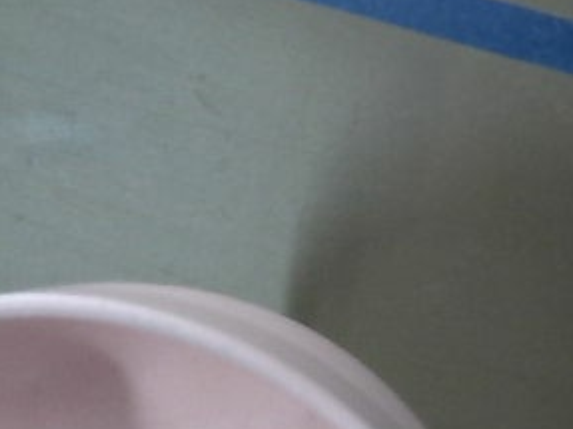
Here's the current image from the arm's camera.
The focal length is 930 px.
- how far away is the spot at column 362, row 54 from the camera in this shot
Give it in metres. Round it.
- 0.19 meters
- Farther one, the spot at column 176, row 44 or the spot at column 172, row 310?
- the spot at column 176, row 44
- Report the depth value at the spot at column 380, row 334. Give it in metres. Round it.
- 0.21 meters
- The spot at column 448, row 314 — depth (metres)? Round it.
- 0.20 meters
- How much distance separates the camera from the spot at column 418, row 132 (metres)? Round it.
- 0.19 meters
- Checking: how far is the spot at column 144, row 344 from my camera right now (metres)? Round it.
- 0.18 meters
